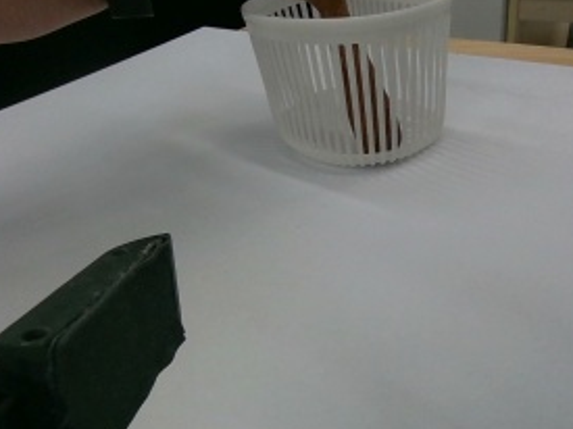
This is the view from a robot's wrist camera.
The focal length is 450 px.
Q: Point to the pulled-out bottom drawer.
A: no pulled-out bottom drawer visible
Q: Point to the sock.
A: not in this picture
